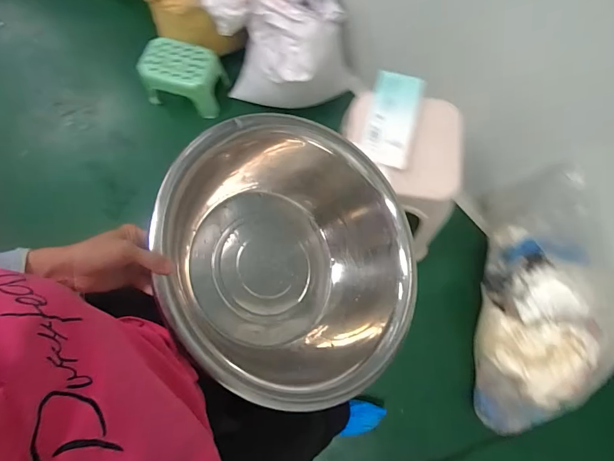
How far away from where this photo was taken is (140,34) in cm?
147.1

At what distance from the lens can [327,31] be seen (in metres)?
1.223

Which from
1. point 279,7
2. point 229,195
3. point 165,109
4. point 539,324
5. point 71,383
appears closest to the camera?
point 71,383

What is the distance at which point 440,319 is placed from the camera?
4.433 feet

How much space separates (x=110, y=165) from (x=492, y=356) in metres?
1.483

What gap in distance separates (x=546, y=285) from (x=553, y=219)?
7.84 inches

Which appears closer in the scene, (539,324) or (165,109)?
(539,324)

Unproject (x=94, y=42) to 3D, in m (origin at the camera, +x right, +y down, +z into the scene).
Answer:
(-0.865, -0.765, 1.526)

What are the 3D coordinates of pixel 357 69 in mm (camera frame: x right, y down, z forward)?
(191, -604, 1408)

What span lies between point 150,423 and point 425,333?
1229mm

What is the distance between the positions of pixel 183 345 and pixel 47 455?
237 mm

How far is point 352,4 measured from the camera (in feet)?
4.107

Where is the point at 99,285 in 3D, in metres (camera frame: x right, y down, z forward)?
(-0.228, 0.060, 0.411)

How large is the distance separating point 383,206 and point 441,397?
869 mm

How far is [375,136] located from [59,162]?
3.943 feet

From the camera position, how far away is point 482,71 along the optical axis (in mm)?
1001

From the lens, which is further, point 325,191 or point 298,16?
point 298,16

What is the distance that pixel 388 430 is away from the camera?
1.180m

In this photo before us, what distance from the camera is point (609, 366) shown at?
101.3 cm

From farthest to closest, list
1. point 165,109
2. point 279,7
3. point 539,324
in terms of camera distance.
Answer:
point 165,109, point 279,7, point 539,324

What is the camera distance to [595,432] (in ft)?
3.469

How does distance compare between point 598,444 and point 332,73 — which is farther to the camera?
point 332,73

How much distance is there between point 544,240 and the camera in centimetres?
99.0
